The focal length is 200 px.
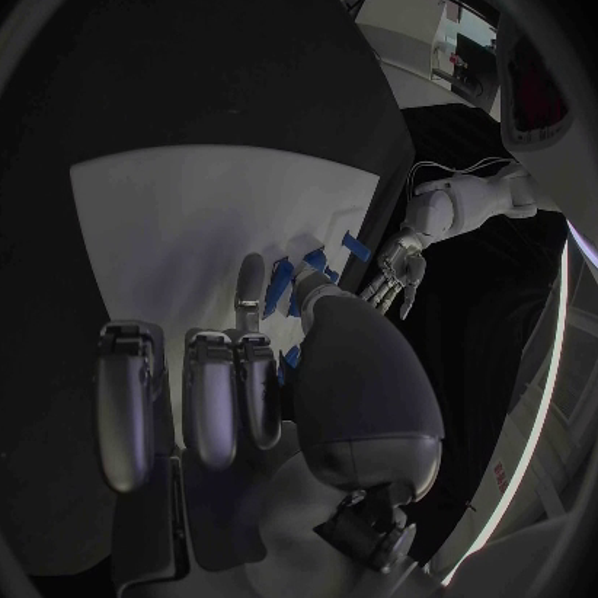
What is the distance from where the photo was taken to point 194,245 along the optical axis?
0.09 meters

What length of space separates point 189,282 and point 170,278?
13mm

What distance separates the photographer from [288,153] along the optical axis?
0.396 ft

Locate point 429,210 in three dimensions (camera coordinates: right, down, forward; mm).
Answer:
(276, -149, 351)

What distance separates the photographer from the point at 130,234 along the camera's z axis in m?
0.06

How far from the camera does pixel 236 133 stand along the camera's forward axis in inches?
3.34

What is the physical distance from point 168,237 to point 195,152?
0.114 feet

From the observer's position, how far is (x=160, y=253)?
0.258 ft

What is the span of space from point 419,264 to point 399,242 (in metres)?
0.06

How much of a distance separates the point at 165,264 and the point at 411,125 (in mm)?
1506

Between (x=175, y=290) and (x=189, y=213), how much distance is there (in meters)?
0.04

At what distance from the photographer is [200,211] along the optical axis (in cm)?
8.8

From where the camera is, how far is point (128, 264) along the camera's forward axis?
2.61 inches

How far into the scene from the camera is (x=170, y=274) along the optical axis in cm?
8.9

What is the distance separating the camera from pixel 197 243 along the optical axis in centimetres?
9.5

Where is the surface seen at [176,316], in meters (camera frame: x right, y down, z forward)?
(-0.072, 0.008, 0.102)

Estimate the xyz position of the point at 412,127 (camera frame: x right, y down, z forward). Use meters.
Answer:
(0.756, -0.890, 0.994)
